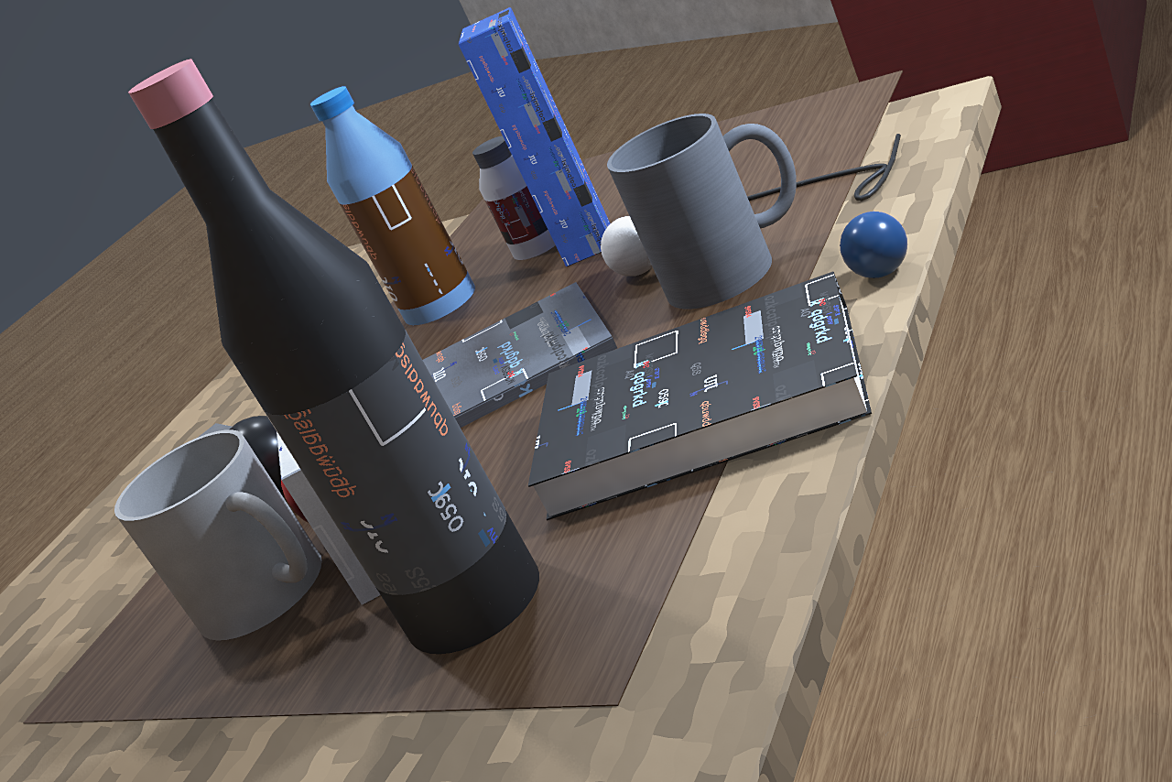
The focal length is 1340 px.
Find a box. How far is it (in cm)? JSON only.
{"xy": [535, 135], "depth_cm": 99.2}
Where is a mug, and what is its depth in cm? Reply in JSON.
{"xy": [699, 207], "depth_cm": 84.4}
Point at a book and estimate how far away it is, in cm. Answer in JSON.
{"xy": [518, 353], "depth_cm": 91.7}
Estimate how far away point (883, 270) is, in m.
0.795
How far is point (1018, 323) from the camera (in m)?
2.413
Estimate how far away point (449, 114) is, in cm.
562.2
